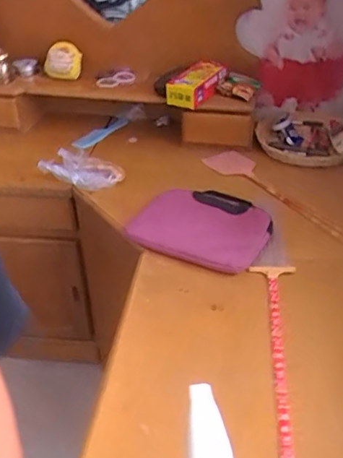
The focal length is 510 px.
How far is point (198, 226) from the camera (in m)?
1.08
